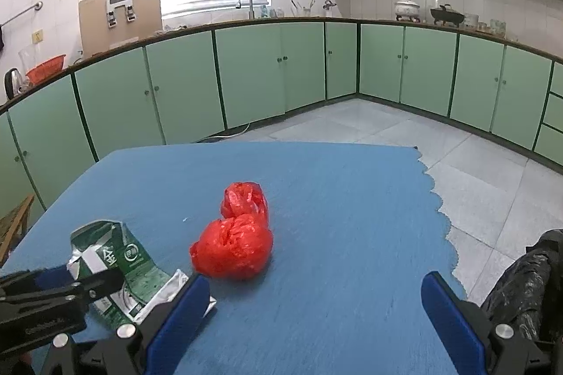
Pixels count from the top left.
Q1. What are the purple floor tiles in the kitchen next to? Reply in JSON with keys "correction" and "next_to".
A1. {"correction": "the floor tiles are light grey, not purple", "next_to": "the base cabinets"}

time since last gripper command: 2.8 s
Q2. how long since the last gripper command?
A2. It's been 2.8 s since the last gripper command.

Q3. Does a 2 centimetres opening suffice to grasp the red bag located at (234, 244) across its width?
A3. no

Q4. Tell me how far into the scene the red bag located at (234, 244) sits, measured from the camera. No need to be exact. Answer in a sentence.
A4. The red bag located at (234, 244) lies at roughly 18 centimetres from the camera.

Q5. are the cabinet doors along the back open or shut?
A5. shut

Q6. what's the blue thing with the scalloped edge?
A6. a tablecloth on a table

